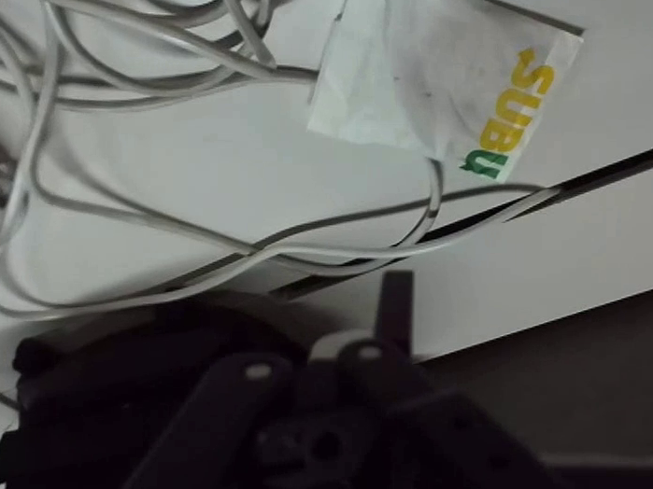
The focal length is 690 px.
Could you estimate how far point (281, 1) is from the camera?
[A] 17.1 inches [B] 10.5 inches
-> A
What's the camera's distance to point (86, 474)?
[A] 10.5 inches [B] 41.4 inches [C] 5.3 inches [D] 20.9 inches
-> D
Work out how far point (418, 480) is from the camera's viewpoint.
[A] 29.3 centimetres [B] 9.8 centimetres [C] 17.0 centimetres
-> B
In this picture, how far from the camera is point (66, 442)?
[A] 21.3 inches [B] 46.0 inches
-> A
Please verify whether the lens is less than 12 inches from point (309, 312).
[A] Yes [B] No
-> B
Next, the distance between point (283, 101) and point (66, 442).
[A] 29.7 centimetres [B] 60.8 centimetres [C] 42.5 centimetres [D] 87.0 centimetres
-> A
